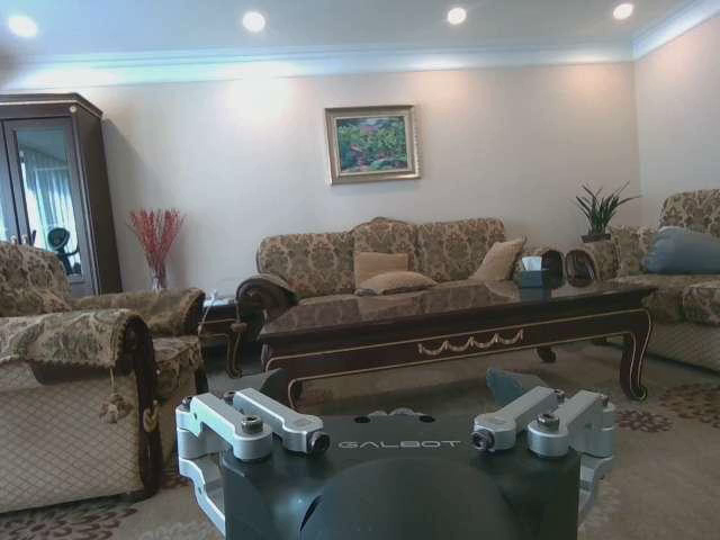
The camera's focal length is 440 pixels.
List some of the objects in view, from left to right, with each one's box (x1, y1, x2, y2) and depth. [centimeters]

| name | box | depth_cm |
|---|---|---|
| patterned armchair | [0, 242, 206, 512] | 141.9 |
| dark wooden cabinet | [0, 93, 122, 296] | 320.7 |
| red dried branch | [129, 209, 184, 273] | 355.0 |
| glass vase | [151, 263, 166, 291] | 349.1 |
| dark wooden side table | [199, 298, 246, 378] | 293.6 |
| patterned sofa | [236, 217, 562, 335] | 350.1 |
| framed painting | [325, 106, 420, 184] | 387.6 |
| beige cushion | [354, 252, 408, 288] | 349.1 |
| beige cushion | [356, 271, 438, 296] | 301.3 |
| beige cushion | [470, 237, 526, 281] | 332.5 |
| tissue box | [515, 270, 549, 288] | 222.8 |
| patterned sofa | [567, 190, 720, 371] | 218.4 |
| green potted plant | [576, 182, 639, 243] | 397.4 |
| blue-gray pillow | [642, 227, 720, 274] | 243.8 |

